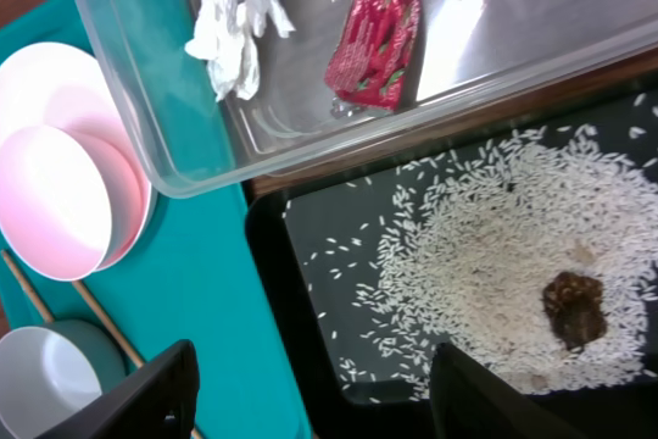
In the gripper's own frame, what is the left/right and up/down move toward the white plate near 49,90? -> left: 22.2 cm / up: 3.2 cm
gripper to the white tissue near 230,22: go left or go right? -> left
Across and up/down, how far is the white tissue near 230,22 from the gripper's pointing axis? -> left: 4.9 cm / up: 7.9 cm
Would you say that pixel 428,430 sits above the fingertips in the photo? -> no
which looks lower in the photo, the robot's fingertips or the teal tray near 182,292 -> the robot's fingertips
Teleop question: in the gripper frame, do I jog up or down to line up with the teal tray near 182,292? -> down
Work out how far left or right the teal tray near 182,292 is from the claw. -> left: 11.1 cm
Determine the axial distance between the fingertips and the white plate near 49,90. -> 27.0 cm
